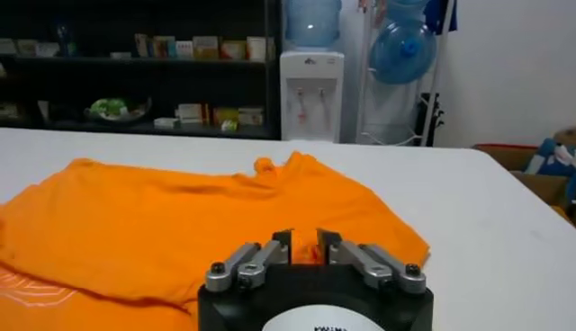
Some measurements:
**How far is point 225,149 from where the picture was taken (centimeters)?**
58.5 centimetres

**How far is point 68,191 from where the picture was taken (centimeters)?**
43.6 centimetres

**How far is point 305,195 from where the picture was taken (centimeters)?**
42.4 centimetres

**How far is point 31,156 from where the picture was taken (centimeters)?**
56.4 centimetres

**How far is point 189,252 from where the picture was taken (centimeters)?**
32.1 centimetres

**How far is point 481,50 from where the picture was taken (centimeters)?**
160.0 centimetres

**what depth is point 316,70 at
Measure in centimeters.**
137.7 centimetres

